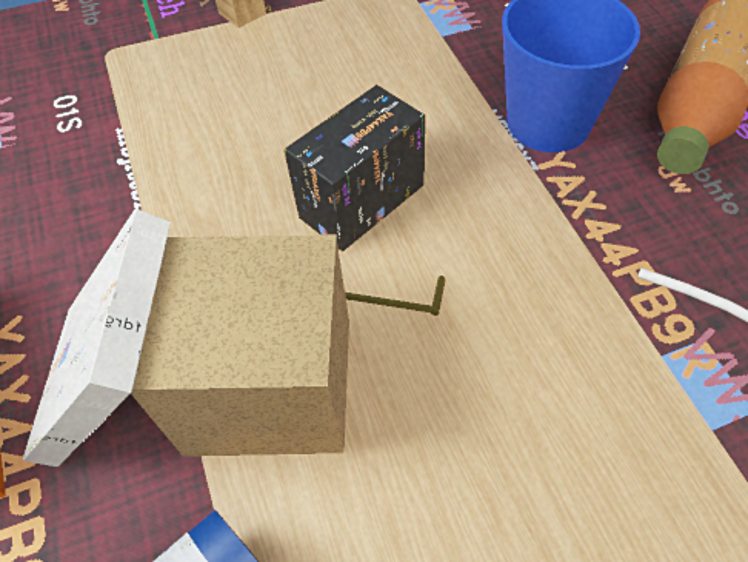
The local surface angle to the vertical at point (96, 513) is 90°.
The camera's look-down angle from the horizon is 55°.
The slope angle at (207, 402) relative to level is 90°.
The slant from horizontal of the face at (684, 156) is 90°.
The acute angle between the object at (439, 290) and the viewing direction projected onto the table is 73°.
